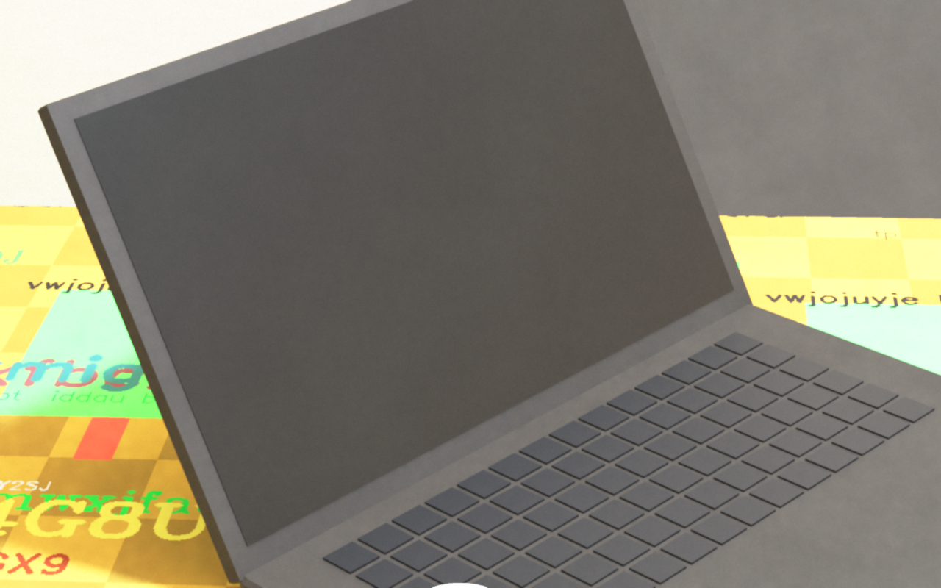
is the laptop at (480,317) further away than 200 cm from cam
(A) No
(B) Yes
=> A
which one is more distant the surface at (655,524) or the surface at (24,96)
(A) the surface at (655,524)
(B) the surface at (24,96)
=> B
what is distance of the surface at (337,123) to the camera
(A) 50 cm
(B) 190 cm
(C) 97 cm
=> C
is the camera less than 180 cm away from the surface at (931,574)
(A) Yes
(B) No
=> A
